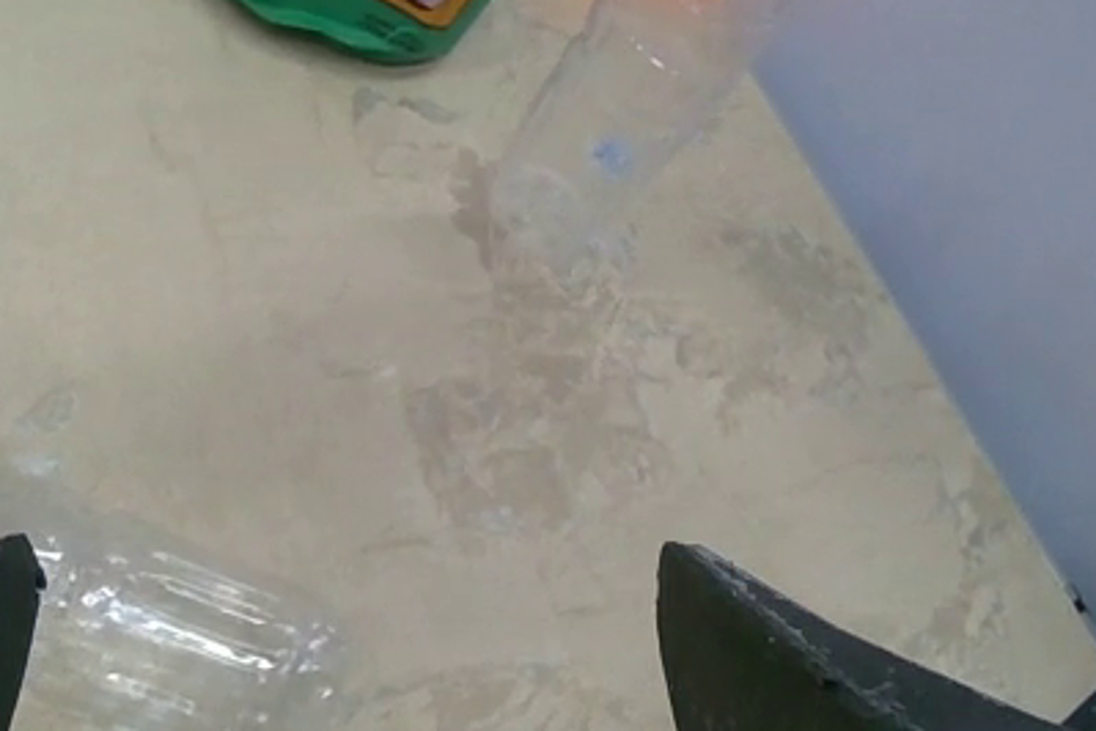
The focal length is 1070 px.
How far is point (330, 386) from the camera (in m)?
0.471
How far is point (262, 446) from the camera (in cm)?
44.3
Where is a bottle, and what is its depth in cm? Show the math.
Pixel: (688, 15)
Edge pixels: (583, 35), (714, 117)
Span in the image = √((714 − 583)² + (117 − 35)²) = 155 px
Real span ≈ 6.4 cm
Distance = focal length × real span ÷ span in the image = 1070 × 6.4 ÷ 155 = 44.2 cm
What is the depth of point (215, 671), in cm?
39.4
